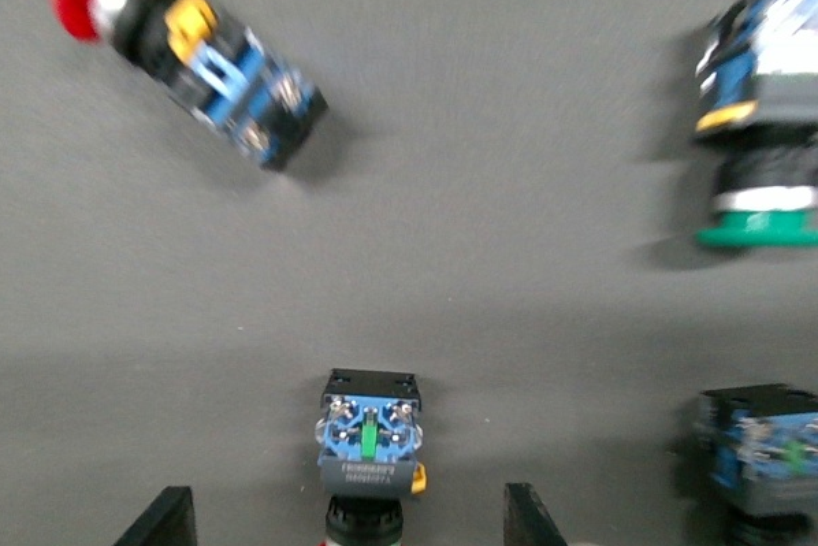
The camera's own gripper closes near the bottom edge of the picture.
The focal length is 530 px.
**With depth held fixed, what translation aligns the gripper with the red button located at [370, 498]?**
Just 0.5 centimeters right and 0.1 centimeters up.

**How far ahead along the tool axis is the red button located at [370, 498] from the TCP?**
Approx. 1.4 centimeters.

